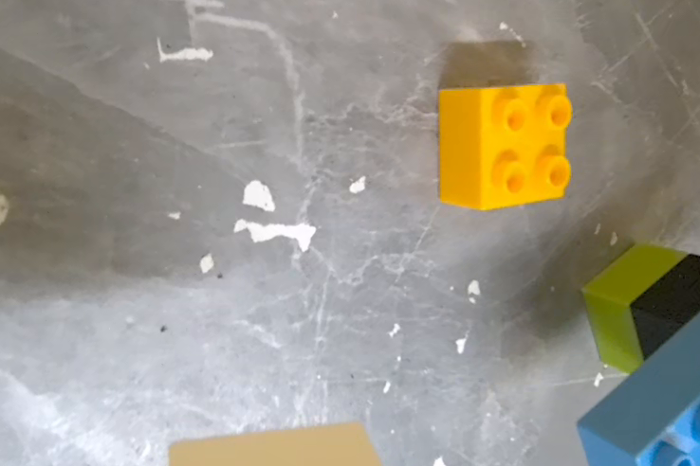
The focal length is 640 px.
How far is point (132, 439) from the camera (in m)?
0.16
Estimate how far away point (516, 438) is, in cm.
22.0
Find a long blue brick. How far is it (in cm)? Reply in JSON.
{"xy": [679, 428], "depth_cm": 16.8}
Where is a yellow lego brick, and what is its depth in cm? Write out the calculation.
Position in the image: (503, 164)
Endpoints: (439, 147), (563, 147)
Size in the image = 563 - 439 = 124 px
Real size ≈ 3.5 cm
Distance = focal length · real size / size in the image = 640 · 3.5 / 124 = 18.1 cm
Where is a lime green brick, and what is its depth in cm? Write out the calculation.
Position in the image: (610, 294)
Endpoints: (600, 356), (645, 243)
Size in the image = √((645 - 600)² + (356 - 243)²) = 122 px
Real size ≈ 4.1 cm
Distance = focal length · real size / size in the image = 640 · 4.1 / 122 = 21.5 cm
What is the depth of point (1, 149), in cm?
14.0
